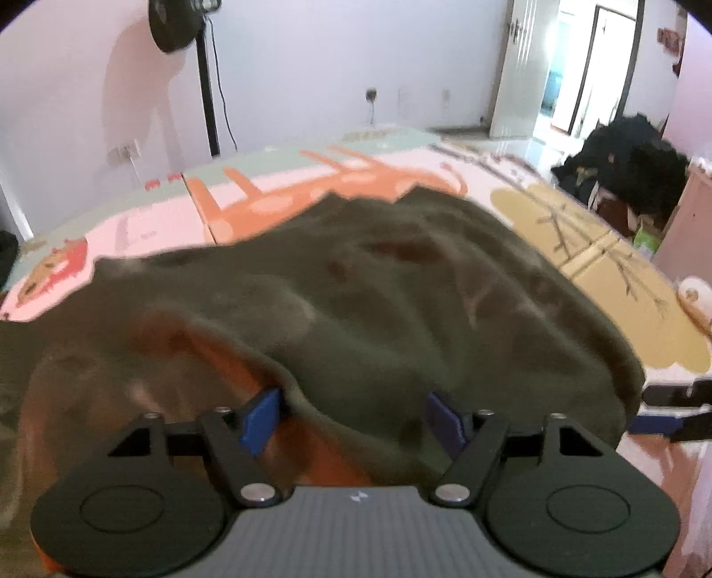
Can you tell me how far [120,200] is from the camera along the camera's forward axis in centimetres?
44.8

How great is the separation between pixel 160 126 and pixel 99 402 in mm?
1356

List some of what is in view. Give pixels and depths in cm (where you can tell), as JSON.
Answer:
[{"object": "printed play mat", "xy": [592, 249], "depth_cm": 37.0}, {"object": "olive garment", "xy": [378, 289]}]

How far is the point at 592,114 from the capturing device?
2605mm

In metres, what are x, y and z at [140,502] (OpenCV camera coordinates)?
(-0.043, 0.038, 0.048)

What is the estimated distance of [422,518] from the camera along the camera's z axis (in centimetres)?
5.2

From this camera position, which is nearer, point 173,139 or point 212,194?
point 212,194

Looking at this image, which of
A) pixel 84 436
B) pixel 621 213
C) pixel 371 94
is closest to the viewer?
pixel 84 436

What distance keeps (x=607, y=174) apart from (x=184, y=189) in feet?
5.092

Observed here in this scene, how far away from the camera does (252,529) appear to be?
0.048 metres

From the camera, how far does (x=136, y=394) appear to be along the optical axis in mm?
155

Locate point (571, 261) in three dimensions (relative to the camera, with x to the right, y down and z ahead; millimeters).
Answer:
(264, -65, 345)

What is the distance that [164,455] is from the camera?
0.069 m

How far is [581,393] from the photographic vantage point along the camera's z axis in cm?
15.9

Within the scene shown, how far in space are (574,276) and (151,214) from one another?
554mm

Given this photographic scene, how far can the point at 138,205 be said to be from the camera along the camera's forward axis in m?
0.420

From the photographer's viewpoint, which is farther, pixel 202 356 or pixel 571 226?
pixel 571 226

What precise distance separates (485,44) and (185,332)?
2.433 meters
